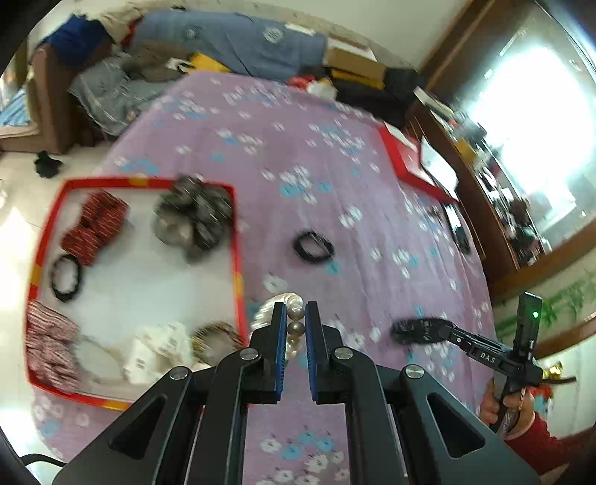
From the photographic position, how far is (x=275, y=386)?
6.4cm

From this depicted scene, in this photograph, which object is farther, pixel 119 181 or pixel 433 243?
pixel 433 243

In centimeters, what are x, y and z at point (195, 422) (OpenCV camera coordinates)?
(-3.2, 5.4, 5.1)

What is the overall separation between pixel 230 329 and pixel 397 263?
295 millimetres

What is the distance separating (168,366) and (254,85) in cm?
64.5

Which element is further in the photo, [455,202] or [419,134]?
[419,134]

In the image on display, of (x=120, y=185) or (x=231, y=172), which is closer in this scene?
(x=120, y=185)

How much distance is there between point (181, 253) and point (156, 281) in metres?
0.05

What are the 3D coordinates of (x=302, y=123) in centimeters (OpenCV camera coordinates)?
(1.3, -29.5, 48.0)

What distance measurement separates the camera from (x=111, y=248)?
8.10 inches

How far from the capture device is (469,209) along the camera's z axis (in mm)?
674

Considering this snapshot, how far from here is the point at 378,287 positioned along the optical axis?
1.093ft

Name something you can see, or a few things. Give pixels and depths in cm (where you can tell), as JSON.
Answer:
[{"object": "red-rimmed tray", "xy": [235, 261], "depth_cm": 25.6}, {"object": "dark floral scrunchie", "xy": [194, 216], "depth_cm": 23.1}, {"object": "black ring hair tie", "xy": [313, 246]}, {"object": "white pearl necklace", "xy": [296, 311]}]

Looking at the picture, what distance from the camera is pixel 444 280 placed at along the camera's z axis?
16.08 inches

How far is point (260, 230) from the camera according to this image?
0.31 metres

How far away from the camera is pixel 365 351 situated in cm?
27.6

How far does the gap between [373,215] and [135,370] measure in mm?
423

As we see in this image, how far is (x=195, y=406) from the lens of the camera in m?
0.06
